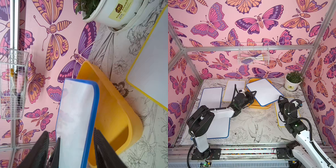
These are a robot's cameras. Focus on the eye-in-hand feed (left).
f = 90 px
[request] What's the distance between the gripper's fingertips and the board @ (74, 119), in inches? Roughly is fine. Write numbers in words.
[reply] Three inches.
